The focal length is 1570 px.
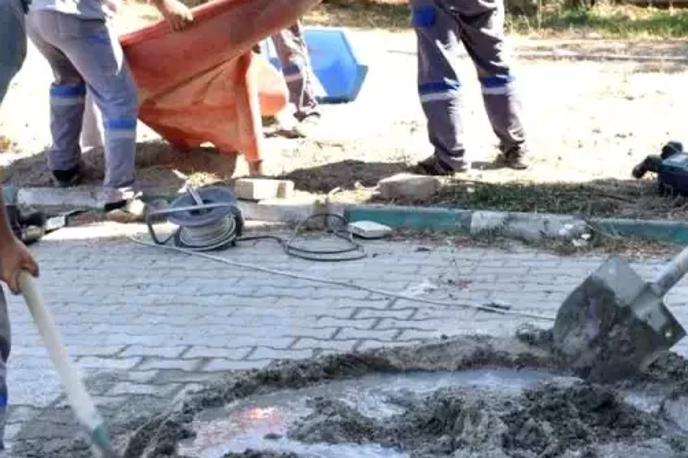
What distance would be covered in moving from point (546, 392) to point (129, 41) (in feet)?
14.5

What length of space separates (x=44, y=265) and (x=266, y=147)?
7.28 feet

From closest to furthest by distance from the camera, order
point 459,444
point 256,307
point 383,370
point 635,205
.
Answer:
point 459,444 → point 383,370 → point 256,307 → point 635,205

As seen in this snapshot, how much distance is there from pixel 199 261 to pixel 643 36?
864 cm

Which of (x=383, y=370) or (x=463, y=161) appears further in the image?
(x=463, y=161)

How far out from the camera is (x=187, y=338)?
642cm

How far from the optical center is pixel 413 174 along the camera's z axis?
869cm

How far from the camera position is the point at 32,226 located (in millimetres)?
7802

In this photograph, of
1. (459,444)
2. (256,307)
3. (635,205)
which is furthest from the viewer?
(635,205)

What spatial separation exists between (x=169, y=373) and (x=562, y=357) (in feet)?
4.94

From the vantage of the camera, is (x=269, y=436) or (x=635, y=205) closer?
(x=269, y=436)

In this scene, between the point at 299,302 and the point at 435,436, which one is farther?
the point at 299,302

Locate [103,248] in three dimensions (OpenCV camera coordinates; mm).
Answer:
(-1219, 98, 8029)

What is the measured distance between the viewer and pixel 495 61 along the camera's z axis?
8727 millimetres

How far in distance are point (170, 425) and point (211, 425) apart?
153mm

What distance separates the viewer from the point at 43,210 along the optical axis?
28.6ft

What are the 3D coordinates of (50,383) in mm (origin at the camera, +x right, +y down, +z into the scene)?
(-1085, 568, 5883)

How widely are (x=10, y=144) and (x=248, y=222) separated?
2546 millimetres

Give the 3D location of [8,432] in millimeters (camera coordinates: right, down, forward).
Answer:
(-1124, 681, 5357)

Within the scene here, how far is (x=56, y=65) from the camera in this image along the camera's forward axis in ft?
28.2

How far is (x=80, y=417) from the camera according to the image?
4299mm

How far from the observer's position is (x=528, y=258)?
7.51 metres

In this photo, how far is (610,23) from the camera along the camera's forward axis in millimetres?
16178
